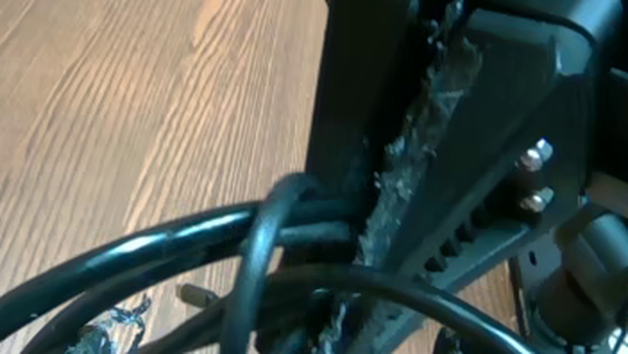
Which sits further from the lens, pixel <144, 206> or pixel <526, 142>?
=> pixel <144, 206>
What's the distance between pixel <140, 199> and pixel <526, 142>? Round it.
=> 0.49 m
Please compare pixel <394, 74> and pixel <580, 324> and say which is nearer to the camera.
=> pixel <394, 74>
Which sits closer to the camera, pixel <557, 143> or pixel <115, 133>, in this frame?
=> pixel <557, 143>
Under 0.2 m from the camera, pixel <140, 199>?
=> no
